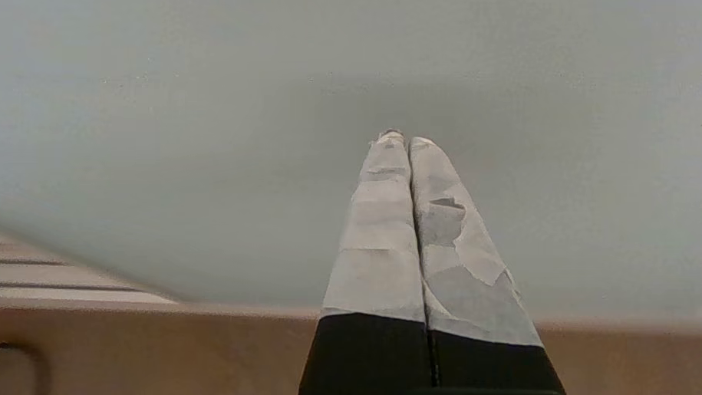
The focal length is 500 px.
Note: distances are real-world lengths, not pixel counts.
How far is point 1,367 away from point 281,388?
51.4 centimetres

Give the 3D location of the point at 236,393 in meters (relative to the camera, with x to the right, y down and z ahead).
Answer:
(-0.209, 0.359, 0.920)

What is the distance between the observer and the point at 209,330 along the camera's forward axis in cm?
95.6

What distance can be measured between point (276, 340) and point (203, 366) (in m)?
0.140

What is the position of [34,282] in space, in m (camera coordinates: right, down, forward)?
(-0.573, 0.154, 0.905)

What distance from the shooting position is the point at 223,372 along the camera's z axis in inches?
36.69

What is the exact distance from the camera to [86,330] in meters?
0.948

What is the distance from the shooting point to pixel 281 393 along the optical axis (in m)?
0.922

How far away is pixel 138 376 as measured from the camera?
3.033ft

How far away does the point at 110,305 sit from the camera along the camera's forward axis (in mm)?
893

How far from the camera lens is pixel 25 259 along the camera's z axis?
0.914 metres

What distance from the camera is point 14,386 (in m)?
0.912

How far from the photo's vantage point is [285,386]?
3.035ft

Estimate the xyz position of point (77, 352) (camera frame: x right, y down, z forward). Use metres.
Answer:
(-0.509, 0.288, 0.936)
